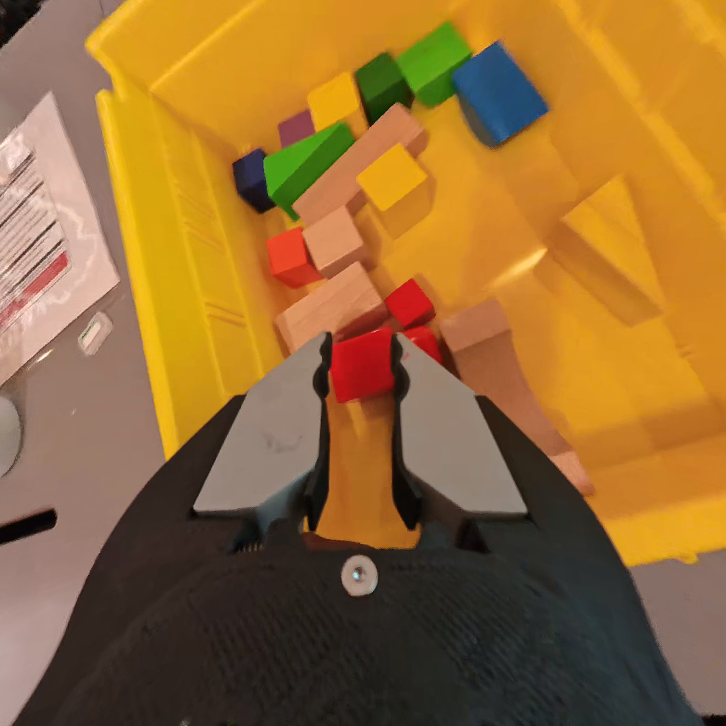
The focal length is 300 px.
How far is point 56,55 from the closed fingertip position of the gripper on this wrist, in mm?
529

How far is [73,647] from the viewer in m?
0.045

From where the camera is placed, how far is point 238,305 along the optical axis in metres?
0.162

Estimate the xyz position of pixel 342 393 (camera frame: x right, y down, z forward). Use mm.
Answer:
(-11, 16, 160)

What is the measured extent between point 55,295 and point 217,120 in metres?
0.252

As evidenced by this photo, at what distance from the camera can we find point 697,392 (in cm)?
13.9

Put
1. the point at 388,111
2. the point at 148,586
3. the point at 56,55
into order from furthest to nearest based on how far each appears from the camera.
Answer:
the point at 56,55 → the point at 388,111 → the point at 148,586

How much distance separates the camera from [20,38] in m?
0.383

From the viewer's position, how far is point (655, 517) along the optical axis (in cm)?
10.3

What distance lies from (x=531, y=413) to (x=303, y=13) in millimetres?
235

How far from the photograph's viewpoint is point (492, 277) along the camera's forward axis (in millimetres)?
175

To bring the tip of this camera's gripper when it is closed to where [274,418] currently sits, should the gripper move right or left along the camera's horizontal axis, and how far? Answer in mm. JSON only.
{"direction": "left", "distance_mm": 25}

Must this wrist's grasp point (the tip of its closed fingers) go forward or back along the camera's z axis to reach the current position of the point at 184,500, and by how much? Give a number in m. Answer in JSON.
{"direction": "back", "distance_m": 0.088}

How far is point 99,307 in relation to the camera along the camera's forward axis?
0.280 m

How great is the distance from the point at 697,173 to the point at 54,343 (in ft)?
1.510

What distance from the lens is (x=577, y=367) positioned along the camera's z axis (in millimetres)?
157

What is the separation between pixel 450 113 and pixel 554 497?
0.227 meters

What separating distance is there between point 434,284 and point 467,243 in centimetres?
3.0

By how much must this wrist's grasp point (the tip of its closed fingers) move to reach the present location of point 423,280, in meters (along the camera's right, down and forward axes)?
(0.037, -0.036, 0.032)

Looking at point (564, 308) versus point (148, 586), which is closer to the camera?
point (148, 586)

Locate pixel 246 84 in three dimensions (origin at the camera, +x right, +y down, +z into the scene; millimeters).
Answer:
(-69, -164, 179)

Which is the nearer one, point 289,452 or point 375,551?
point 375,551

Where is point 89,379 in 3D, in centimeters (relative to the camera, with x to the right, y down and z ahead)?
(-24.5, 1.4, 27.3)

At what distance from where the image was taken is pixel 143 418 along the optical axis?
24.8 cm

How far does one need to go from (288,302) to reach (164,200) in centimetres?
8.5

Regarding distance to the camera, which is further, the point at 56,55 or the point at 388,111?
the point at 56,55

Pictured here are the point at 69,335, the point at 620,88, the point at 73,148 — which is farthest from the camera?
the point at 73,148
